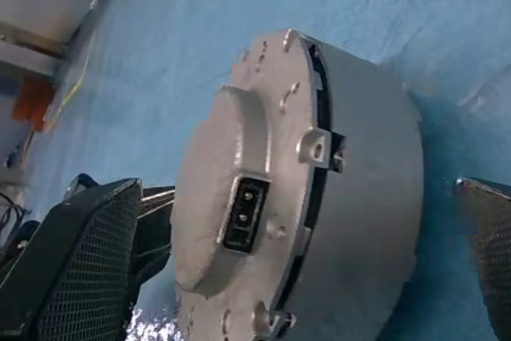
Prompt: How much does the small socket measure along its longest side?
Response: 1.7 cm

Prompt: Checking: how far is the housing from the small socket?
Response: 2.8 cm

